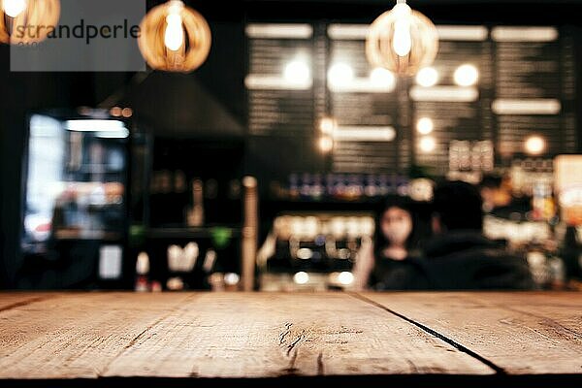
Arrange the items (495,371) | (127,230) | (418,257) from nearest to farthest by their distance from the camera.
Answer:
(495,371) < (418,257) < (127,230)

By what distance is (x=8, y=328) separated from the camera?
100cm

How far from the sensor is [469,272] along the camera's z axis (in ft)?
9.30

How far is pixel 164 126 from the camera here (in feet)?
15.5

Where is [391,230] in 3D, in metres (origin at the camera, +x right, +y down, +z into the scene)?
(0.54, 0.19, 3.81)

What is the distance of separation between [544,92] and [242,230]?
8.11 feet

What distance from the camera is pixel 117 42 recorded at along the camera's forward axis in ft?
14.8

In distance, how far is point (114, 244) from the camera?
4.16 metres

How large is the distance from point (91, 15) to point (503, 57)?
2.91 m

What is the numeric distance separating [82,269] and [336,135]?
201 centimetres

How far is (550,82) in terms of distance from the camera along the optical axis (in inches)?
206

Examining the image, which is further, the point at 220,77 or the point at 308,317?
the point at 220,77

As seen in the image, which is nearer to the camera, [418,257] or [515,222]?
[418,257]

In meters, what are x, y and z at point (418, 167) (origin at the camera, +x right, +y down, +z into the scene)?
(0.92, -0.19, 5.14)

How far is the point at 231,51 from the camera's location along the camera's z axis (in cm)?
508

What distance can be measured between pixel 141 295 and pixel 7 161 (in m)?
2.97

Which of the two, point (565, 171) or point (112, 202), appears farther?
point (565, 171)

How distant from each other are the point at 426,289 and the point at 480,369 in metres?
2.27

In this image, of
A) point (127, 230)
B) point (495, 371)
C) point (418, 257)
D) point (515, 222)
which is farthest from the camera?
point (515, 222)

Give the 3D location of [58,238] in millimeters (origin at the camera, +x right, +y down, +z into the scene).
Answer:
(-1372, 261, 4211)

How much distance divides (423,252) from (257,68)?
8.40 ft

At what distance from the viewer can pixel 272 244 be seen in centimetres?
478

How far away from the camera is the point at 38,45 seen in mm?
4660
